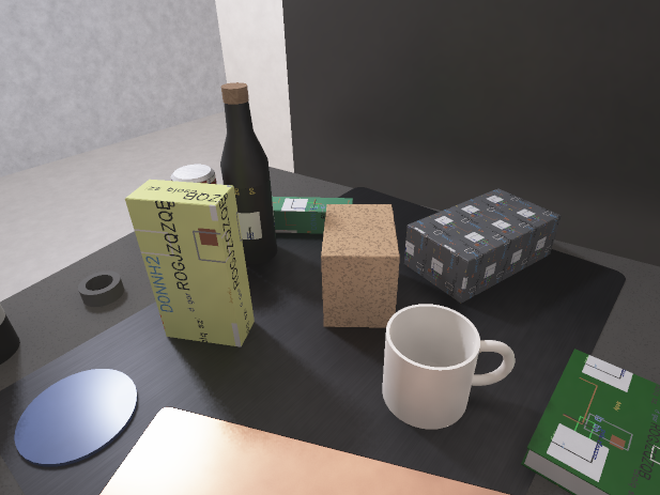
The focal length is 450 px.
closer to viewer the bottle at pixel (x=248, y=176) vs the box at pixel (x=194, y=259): the box
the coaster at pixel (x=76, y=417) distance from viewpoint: 41.4 cm
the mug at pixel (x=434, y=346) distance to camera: 44.8 cm
